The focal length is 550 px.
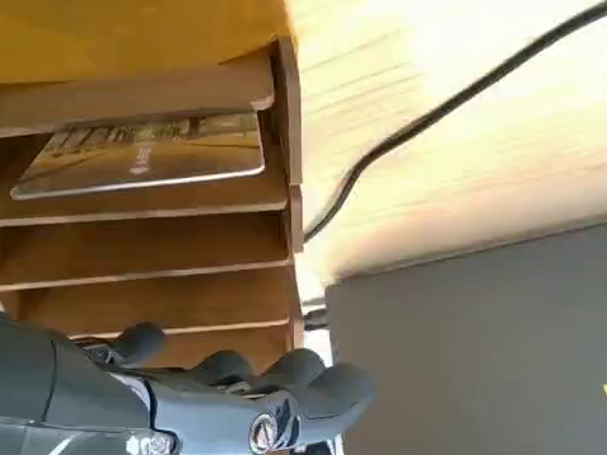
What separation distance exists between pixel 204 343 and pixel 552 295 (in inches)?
8.94

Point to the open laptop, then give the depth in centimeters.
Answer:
[555,371], 32.1 centimeters

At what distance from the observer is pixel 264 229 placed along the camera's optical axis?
0.625ft

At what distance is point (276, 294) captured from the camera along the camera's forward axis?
203mm

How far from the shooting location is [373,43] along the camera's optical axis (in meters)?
0.235

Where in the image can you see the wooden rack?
[70, 257]

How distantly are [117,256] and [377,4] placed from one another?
0.139 meters

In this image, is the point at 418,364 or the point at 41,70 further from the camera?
the point at 418,364

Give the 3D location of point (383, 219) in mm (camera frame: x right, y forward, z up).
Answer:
(47, 342, 5)

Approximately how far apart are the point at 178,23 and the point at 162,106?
0.035 metres

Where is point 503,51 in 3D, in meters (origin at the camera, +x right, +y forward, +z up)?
(0.085, 0.249, 0.076)

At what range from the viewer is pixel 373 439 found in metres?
0.327

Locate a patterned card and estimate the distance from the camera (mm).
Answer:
(132,155), 127 mm

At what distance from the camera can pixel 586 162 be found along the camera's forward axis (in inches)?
12.62

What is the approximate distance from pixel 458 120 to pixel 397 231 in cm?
9.6

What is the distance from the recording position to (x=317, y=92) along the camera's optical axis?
9.94 inches

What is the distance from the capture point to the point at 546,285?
353 mm

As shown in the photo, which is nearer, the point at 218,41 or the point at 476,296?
the point at 218,41

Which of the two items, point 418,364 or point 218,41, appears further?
point 418,364

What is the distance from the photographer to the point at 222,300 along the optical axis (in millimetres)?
201
